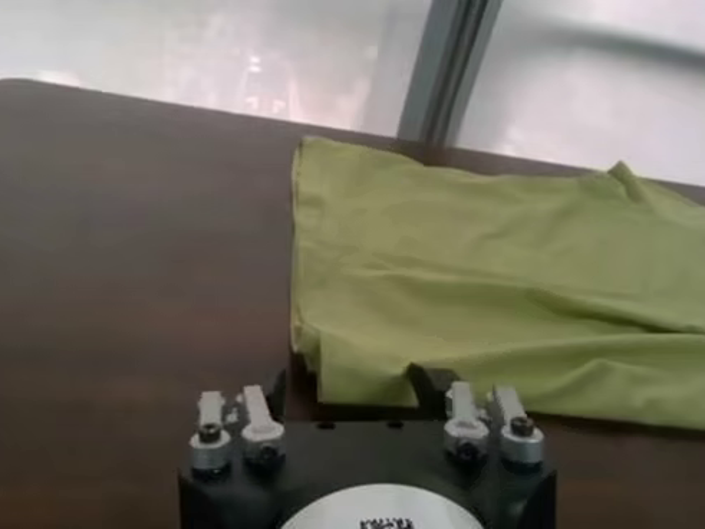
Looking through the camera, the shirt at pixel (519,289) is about 0.348 m away.
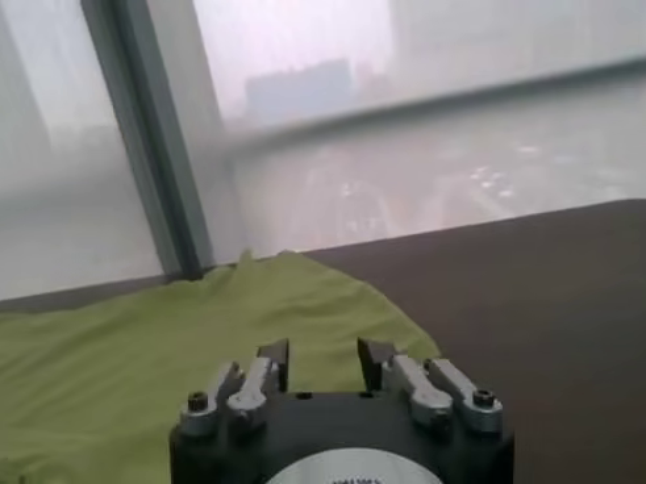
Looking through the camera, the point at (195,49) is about 0.665 m away.
